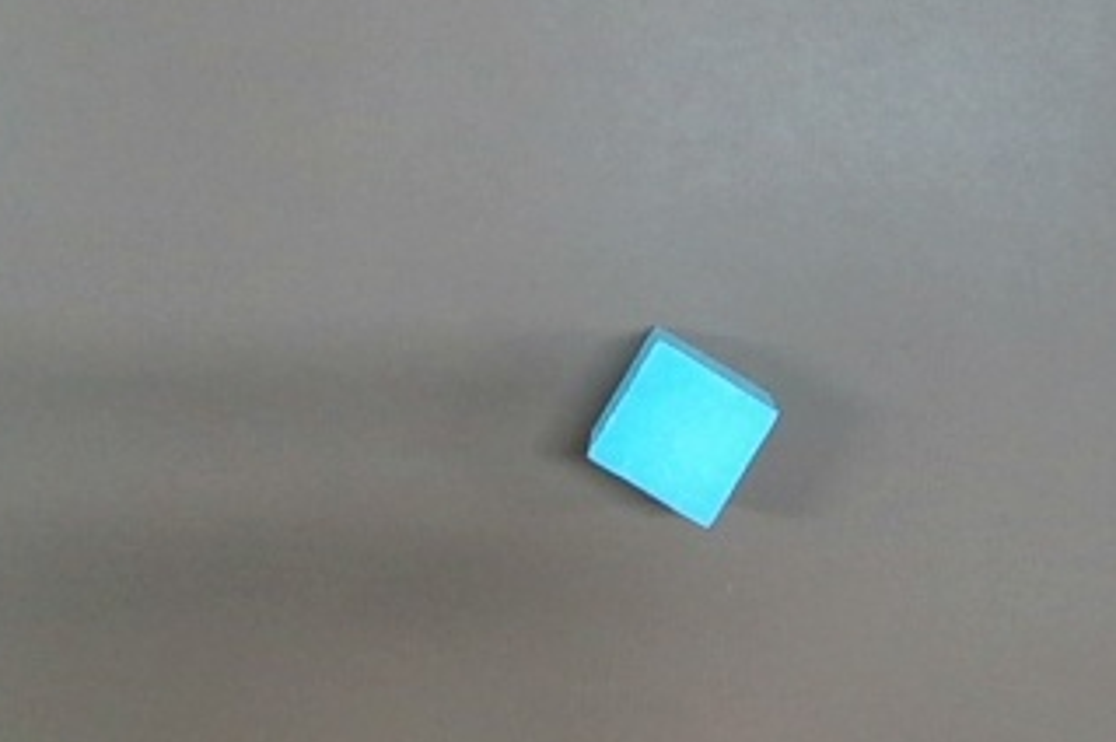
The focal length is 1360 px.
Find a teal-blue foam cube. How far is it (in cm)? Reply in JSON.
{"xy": [683, 421], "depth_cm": 56.9}
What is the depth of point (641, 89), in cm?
60.8
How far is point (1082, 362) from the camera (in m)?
0.621
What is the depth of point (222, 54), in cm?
60.8
